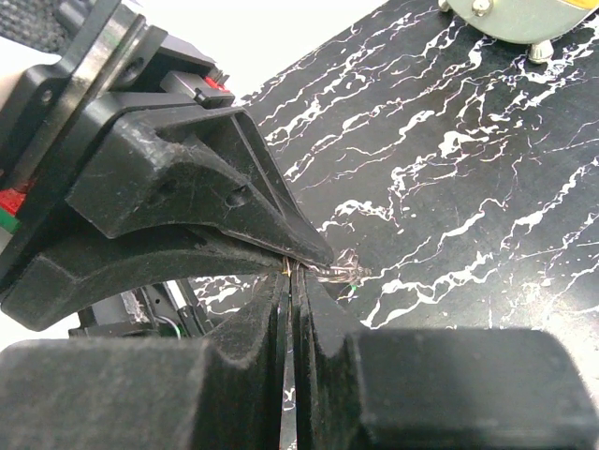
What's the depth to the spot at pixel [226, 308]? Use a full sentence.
The z-distance from the camera to the spot at pixel [226, 308] is 41 cm.
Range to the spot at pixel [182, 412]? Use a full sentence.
The spot at pixel [182, 412] sits 3 cm from the camera.
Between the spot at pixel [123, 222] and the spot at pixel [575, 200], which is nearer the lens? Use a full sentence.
Of the spot at pixel [575, 200] and the spot at pixel [123, 222], the shallower in depth is the spot at pixel [123, 222].
